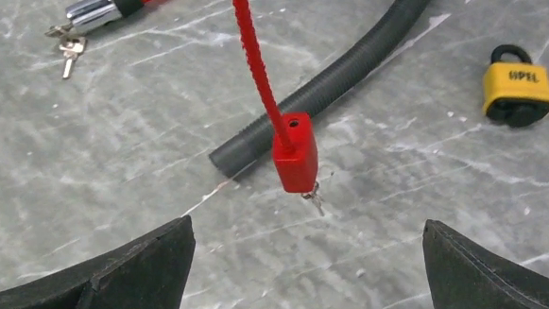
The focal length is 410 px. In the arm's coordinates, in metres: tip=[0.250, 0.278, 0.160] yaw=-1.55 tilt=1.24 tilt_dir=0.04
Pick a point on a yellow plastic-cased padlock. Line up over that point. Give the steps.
Yellow plastic-cased padlock: pixel (519, 96)
Spot straight below the gripper: (323, 281)
Error right in the image ≈ 0.144 m
Error up in the image ≈ 0.126 m
Image right, in the arm's axes = (cos(yaw), sin(yaw)) = (cos(-1.55), sin(-1.55)) = (0.021, -1.000)
Image up, in the arm's axes = (-sin(yaw), cos(yaw)) = (1.000, 0.021)
Move = error right × image right + error up × image up = 0.144 × (0.021, -1.000) + 0.126 × (1.000, 0.021) = (0.129, -0.141) m
New position = tip + move = (0.250, 0.278) + (0.129, -0.141) = (0.379, 0.137) m
Length of the move = √(0.129² + (-0.141)²) = 0.191 m
Lined up to begin with (within 0.02 m)? 0.191 ≥ 0.02, so no
